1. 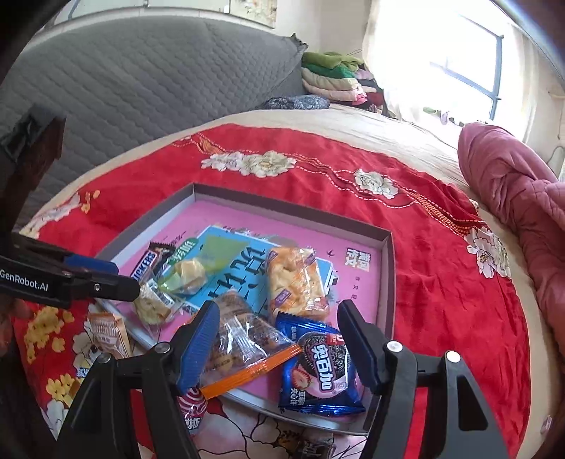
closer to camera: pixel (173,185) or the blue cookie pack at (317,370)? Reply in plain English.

The blue cookie pack at (317,370) sits closer.

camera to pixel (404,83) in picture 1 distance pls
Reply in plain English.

162.9 centimetres from the camera.

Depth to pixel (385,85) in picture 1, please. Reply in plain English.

About 169.6 centimetres.

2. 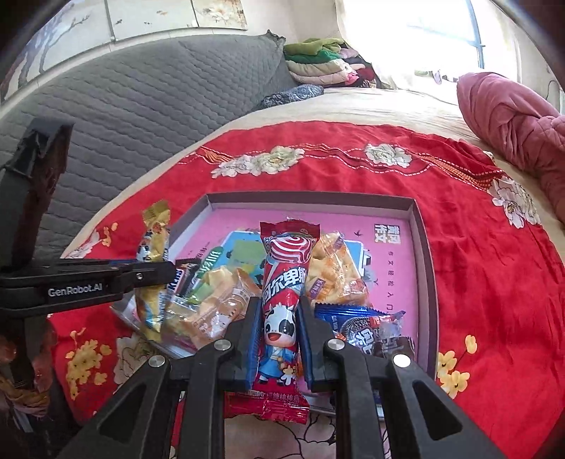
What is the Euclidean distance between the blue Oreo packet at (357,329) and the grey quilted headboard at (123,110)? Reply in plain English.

Roughly 88.3 centimetres.

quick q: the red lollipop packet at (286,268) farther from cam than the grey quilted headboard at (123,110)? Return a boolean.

False

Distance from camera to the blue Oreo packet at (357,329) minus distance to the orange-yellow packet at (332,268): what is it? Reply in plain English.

I'd say -4.0 centimetres.

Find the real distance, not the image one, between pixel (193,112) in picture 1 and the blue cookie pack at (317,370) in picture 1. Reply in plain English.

The distance is about 96.7 centimetres.

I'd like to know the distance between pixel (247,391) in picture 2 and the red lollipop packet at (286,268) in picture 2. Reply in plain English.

I'd say 6.6 centimetres.

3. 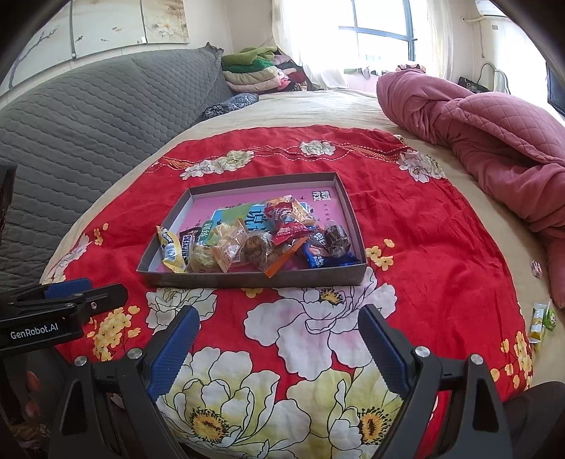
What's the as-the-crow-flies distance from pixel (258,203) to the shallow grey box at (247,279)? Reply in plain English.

roughly 18.1 centimetres

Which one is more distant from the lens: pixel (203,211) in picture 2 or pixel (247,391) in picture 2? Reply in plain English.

Pixel (203,211) in picture 2, it's more distant.

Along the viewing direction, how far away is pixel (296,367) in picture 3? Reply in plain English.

The depth is 18.0 centimetres.

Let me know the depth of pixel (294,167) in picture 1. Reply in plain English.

It's about 40.3 centimetres away.

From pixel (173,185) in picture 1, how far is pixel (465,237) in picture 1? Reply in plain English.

It comes to 53.3 centimetres.

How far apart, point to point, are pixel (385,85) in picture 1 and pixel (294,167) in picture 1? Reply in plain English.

They're about 238.9 centimetres apart.

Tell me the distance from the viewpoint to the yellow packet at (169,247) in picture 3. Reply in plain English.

26.2 centimetres or so.

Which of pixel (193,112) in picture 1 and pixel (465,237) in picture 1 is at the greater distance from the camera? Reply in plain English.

Farther: pixel (193,112) in picture 1

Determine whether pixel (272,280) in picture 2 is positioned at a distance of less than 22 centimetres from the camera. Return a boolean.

True

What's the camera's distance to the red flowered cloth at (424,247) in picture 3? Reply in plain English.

I'd say 27.1 centimetres.

